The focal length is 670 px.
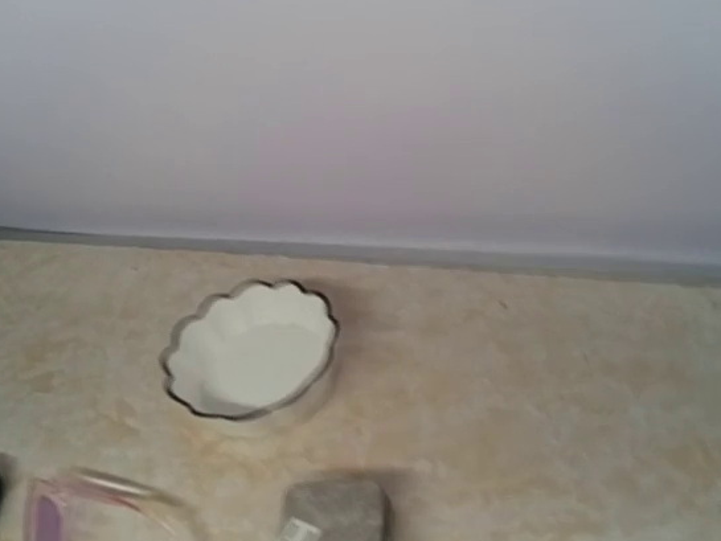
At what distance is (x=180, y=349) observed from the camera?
1.753 feet

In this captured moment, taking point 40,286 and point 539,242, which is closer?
point 539,242

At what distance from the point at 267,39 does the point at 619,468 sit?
0.423 m

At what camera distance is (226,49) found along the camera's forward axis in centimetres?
55.8

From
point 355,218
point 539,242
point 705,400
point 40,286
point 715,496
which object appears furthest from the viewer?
point 40,286

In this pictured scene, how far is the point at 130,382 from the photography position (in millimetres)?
573

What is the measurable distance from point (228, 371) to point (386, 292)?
152 mm

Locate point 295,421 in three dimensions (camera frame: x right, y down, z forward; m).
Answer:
(-0.048, 0.113, 0.496)

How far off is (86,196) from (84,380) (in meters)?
0.262

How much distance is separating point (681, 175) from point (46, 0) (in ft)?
1.908

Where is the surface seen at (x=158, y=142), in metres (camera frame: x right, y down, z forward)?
(-0.205, -0.130, 0.661)

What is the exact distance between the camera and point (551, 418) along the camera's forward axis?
459 millimetres

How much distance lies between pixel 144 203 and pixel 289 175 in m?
0.198

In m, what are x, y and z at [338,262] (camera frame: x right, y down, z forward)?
(-0.021, -0.007, 0.634)

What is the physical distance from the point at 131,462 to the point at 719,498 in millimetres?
427

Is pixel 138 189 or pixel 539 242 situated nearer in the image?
pixel 539 242

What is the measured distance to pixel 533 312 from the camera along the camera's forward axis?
535 mm

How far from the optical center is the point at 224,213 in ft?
2.309

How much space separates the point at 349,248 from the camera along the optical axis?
2.169 feet

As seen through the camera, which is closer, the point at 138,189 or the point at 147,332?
the point at 147,332

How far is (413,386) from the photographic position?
50.8 centimetres

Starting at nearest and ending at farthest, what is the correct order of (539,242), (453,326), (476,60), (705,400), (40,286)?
(705,400), (476,60), (453,326), (539,242), (40,286)

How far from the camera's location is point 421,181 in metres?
0.593
